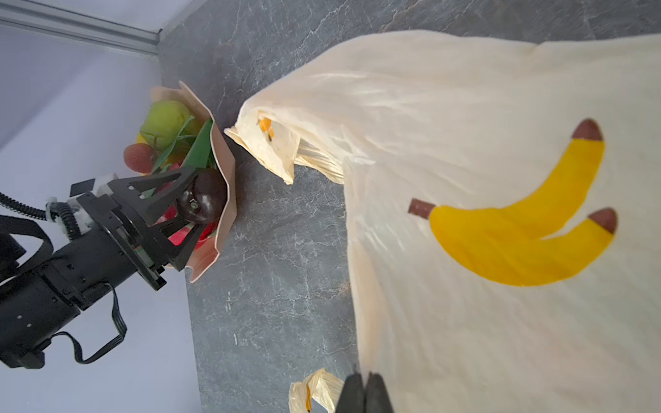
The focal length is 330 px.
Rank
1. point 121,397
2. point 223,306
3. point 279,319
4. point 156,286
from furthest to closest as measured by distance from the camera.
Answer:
point 121,397, point 223,306, point 279,319, point 156,286

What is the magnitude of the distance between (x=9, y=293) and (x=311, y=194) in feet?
0.86

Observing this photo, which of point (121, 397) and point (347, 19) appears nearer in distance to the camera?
point (347, 19)

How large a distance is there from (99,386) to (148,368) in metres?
0.07

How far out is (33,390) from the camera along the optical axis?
549 mm

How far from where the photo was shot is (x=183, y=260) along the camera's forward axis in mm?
377

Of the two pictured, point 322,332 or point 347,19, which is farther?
point 322,332

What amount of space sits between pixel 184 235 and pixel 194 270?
81mm

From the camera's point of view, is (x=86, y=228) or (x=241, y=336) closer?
(x=86, y=228)

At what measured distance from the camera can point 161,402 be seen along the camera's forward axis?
2.204 feet

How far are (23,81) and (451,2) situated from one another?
64.2 cm

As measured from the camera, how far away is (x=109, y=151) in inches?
24.79

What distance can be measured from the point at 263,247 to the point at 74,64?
454mm

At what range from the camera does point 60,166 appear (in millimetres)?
583

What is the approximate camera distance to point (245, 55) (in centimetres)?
43.5

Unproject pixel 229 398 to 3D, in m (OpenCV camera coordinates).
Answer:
(-0.167, 0.303, 0.570)

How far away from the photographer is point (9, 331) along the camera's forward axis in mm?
286

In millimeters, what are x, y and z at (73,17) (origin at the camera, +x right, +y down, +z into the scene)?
(-405, -281, 563)

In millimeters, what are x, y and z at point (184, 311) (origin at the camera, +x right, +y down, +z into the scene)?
(-291, 199, 695)

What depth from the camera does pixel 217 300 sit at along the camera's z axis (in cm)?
56.2

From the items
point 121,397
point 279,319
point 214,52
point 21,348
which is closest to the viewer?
point 21,348

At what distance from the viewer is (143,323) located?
0.65 m

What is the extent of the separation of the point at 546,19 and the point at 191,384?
804 millimetres
